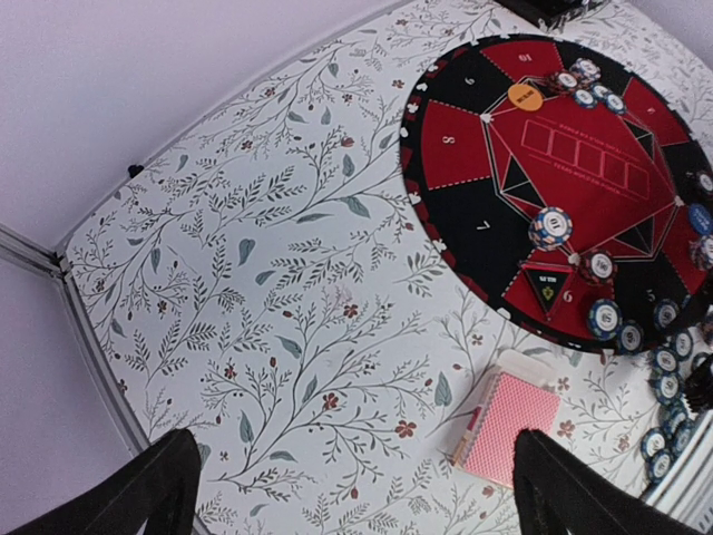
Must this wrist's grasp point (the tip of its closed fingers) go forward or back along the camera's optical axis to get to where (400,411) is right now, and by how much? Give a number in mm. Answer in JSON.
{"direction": "forward", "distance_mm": 241}

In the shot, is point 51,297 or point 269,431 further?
point 51,297

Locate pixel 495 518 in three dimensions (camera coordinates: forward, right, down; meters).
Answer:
(0.290, 0.136, 0.245)

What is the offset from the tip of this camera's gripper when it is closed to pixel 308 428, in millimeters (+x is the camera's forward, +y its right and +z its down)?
(243, -43, 106)

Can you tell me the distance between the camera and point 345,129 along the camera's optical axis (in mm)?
443

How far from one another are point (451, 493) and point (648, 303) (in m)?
0.30

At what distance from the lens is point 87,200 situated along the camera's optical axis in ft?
1.46

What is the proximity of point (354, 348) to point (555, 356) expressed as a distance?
202mm

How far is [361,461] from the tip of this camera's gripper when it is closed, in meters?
0.27

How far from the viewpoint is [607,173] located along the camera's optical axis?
393mm

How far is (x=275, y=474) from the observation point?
32.4cm

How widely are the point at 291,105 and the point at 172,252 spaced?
0.787 feet

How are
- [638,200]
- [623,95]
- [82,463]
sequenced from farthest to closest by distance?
[623,95], [638,200], [82,463]

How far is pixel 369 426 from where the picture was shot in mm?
333

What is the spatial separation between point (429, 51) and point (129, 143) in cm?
43.7

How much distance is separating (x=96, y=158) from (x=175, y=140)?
0.12 meters

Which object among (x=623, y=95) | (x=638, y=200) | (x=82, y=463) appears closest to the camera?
(x=82, y=463)

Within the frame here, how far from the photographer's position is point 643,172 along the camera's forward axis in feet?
1.28

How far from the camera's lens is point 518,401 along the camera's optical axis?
0.29 meters

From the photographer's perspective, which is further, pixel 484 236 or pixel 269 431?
pixel 484 236

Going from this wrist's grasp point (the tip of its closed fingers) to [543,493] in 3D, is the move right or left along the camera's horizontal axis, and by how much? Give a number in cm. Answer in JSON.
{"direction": "right", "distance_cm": 4.7}

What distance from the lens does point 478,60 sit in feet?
1.53

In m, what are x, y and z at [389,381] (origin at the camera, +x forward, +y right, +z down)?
(0.345, 0.034, 0.112)

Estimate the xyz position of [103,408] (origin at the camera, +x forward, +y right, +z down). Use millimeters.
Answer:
(368, -302, 176)

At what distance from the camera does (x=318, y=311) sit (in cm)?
37.4

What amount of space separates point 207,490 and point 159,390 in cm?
11.8

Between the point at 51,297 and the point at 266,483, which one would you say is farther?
the point at 51,297
